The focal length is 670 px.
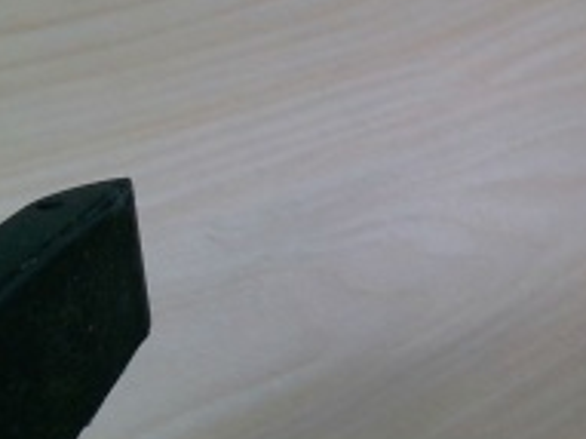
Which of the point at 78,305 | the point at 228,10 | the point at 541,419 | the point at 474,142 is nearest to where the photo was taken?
the point at 78,305

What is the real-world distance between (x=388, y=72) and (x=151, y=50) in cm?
7.7

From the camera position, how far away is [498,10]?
0.744ft

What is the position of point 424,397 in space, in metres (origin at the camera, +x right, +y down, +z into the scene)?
(0.035, 0.048, 0.176)

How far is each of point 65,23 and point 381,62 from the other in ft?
0.339

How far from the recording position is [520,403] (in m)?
0.173

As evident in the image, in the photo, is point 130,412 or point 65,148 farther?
point 65,148

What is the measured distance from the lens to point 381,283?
0.622 feet

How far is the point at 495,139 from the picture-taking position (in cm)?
20.6

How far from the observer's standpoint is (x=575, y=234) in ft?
0.626

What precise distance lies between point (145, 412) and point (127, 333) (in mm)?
91

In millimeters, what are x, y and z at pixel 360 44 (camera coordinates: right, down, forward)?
(23, -59, 224)

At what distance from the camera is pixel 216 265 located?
0.196 metres

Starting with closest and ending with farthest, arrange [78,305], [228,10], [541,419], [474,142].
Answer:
1. [78,305]
2. [541,419]
3. [474,142]
4. [228,10]

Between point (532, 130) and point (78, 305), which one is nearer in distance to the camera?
point (78, 305)

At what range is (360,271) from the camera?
7.54 inches

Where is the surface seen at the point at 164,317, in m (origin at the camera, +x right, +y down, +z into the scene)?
(-0.033, 0.026, 0.190)

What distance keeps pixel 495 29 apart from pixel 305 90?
0.232 ft

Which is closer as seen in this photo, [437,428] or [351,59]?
[437,428]

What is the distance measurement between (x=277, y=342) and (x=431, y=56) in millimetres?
107

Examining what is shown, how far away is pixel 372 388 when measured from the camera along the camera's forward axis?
0.178 m

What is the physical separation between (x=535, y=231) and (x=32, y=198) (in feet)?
0.481

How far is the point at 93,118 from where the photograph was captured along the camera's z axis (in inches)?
8.56
